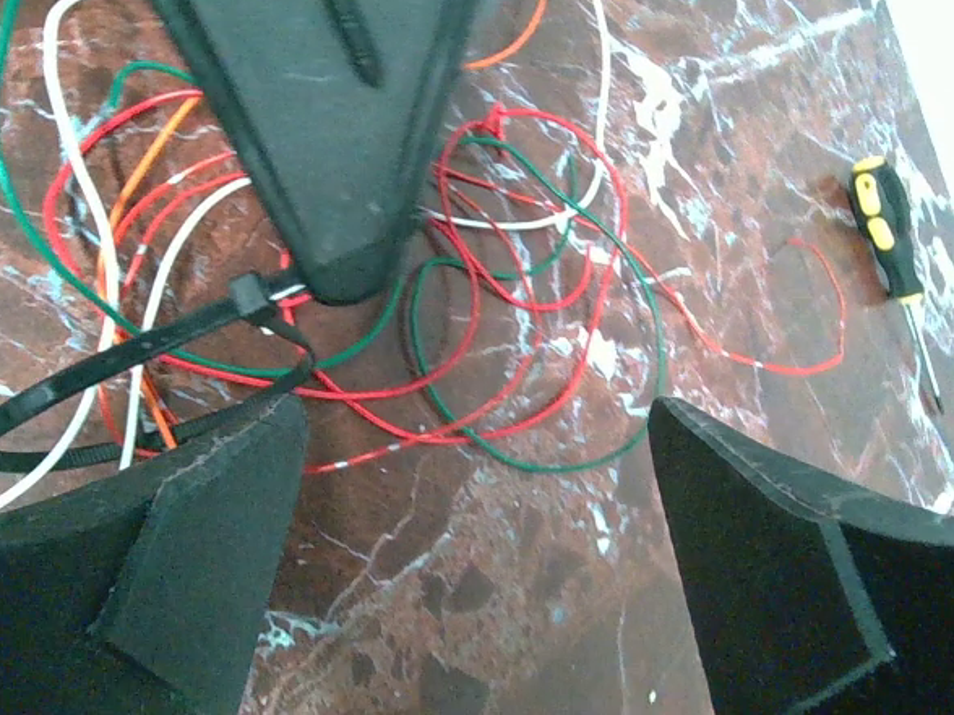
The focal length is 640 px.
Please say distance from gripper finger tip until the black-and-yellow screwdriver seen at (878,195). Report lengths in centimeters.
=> The gap is 32 cm.
